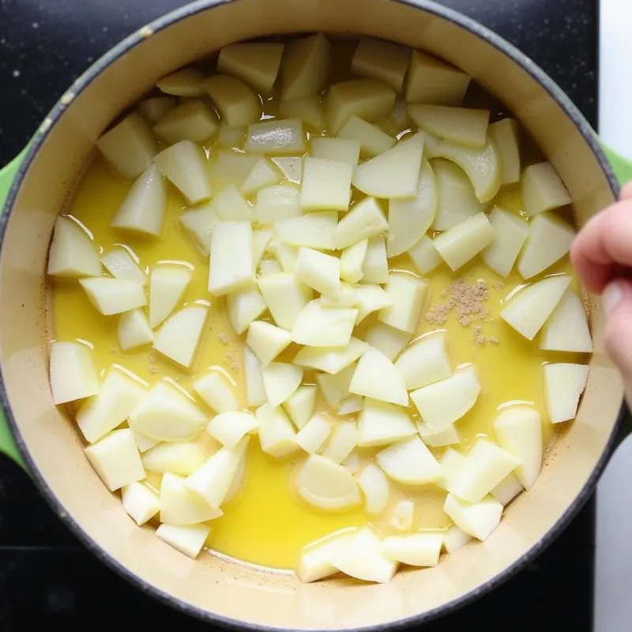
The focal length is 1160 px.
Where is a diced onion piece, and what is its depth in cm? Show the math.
Position in the image: (129, 145)
Edges: (126, 177), (132, 112)
Apparent size = √((132 − 126)² + (177 − 112)²) = 65 px
True size ≈ 2.6 cm
Distance = focal length × true size ÷ apparent size = 1160 × 2.6 ÷ 65 = 46.4 cm
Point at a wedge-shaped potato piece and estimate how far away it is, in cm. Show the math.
Position in the image: (412, 214)
Edges: (392, 256), (431, 167)
Apparent size = √((431 − 392)² + (256 − 167)²) = 97 px
True size ≈ 3.8 cm
Distance = focal length × true size ÷ apparent size = 1160 × 3.8 ÷ 97 = 45.4 cm
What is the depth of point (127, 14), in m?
0.456
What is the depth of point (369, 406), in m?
0.455
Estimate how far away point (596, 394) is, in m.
0.442
